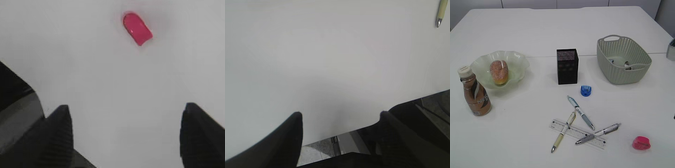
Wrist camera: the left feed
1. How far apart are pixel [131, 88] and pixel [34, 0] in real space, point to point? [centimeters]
around 14.9 centimeters
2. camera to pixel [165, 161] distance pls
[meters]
around 0.336 meters
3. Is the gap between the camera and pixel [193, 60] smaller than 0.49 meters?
yes
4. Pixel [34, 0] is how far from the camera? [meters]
around 0.297 meters
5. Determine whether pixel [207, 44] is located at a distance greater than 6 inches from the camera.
yes
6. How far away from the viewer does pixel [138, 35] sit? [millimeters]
around 269 millimeters
